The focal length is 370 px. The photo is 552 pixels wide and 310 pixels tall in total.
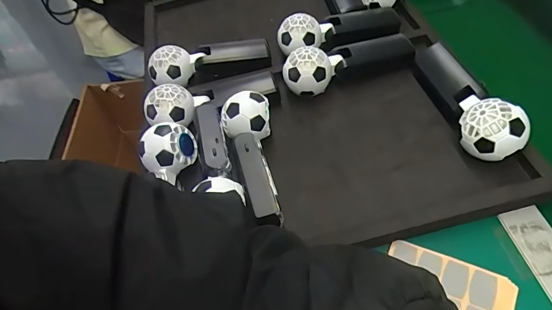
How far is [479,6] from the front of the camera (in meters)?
0.644

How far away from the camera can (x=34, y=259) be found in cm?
17.7

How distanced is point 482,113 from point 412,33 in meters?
0.205

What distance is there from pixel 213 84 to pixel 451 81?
1.007 ft

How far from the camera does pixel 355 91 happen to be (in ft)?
1.617

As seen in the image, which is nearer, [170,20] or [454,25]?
[454,25]

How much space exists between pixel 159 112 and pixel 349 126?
0.781 feet

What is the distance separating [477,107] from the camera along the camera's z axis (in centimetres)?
37.7

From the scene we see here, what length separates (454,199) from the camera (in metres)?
0.371

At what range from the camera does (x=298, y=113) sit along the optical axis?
49.3 cm

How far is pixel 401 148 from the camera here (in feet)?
1.396

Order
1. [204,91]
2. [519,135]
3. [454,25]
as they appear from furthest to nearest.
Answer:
1. [454,25]
2. [204,91]
3. [519,135]

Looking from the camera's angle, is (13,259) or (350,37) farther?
(350,37)

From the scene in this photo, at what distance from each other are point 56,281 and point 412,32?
52.0 centimetres

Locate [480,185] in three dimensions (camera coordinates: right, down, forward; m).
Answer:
(0.211, 0.031, 0.377)

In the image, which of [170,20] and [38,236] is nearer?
[38,236]

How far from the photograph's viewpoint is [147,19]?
2.416 feet

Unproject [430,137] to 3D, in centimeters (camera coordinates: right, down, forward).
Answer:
(18.1, -2.0, 42.9)

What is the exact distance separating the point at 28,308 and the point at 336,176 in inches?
12.34

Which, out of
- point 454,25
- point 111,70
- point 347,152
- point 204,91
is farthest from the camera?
point 111,70

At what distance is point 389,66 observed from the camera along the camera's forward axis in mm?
491

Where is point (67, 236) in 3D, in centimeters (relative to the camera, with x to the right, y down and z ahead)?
(-10.7, 4.2, 18.9)

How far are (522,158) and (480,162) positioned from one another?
38 mm
